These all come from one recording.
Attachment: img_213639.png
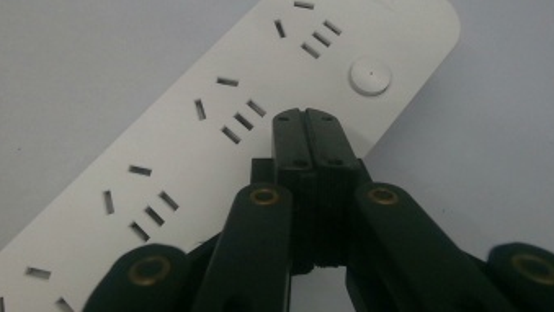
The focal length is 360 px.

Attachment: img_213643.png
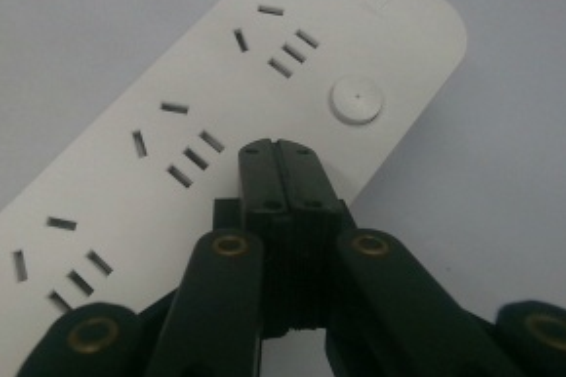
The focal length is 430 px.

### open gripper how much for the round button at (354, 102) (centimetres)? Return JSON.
{"estimate_cm": 1.4}

